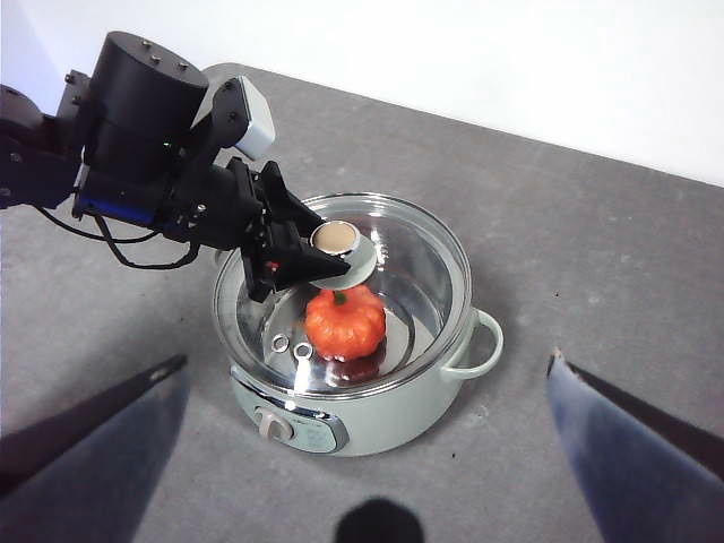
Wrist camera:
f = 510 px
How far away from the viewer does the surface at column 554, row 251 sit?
66.6 cm.
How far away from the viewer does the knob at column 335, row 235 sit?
43.9 cm.
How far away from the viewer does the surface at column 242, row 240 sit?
39.7 cm.
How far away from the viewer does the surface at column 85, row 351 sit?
60.7 cm.
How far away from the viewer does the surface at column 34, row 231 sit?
75.2 cm.
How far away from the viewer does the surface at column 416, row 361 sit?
42.2 cm.
